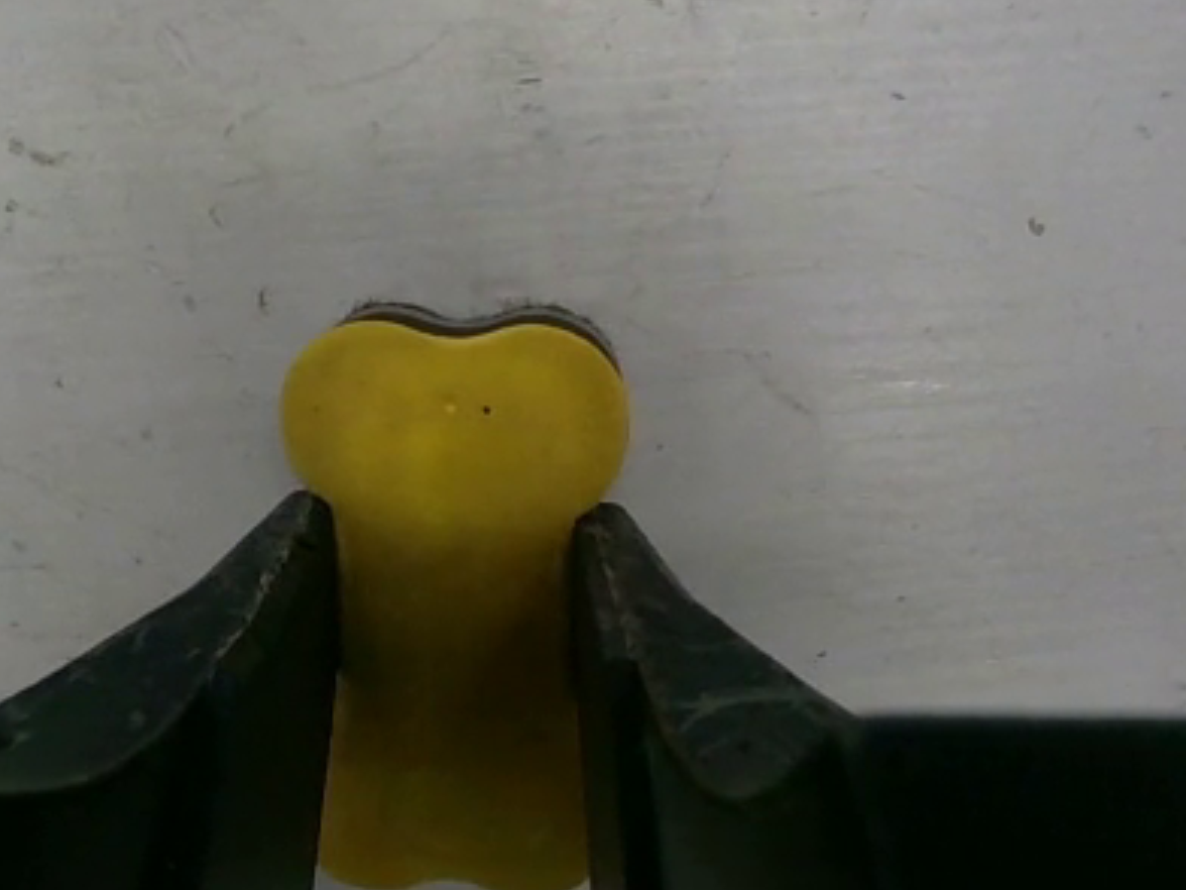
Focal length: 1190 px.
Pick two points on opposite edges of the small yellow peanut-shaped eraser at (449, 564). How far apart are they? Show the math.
Physical size ~ 6.7 cm
Endpoints: (443, 880), (455, 327)
Apparent size = sqrt((455 - 443)**2 + (880 - 327)**2) = 553 px
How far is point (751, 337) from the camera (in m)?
0.149
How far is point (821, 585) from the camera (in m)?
0.156
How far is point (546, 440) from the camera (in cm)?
13.1
